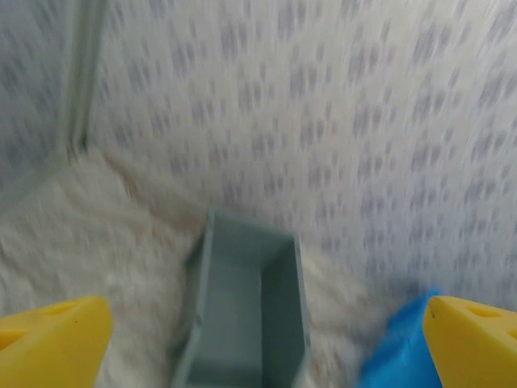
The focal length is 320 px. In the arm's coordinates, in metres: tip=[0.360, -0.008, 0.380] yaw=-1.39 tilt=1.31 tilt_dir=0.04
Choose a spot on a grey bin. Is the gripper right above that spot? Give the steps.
Grey bin: pixel (242, 315)
Spot straight below the gripper: below the image
Error right in the image ≈ 0.144 m
Error up in the image ≈ 0.193 m
Image right, in the arm's axes = (cos(yaw), sin(yaw)) = (cos(-1.39), sin(-1.39)) = (0.180, -0.984)
Image up, in the arm's axes = (-sin(yaw), cos(yaw)) = (0.984, 0.180)
Move = error right · image right + error up · image up = 0.144 · (0.180, -0.984) + 0.193 · (0.984, 0.180) = (0.216, -0.107) m
Goal = tip + move = (0.360, -0.008) + (0.216, -0.107) = (0.576, -0.115) m
Distance to move = √(0.216² + (-0.107)²) = 0.241 m
Lined up (within 0.02 m)? 0.241 ≥ 0.02, so no
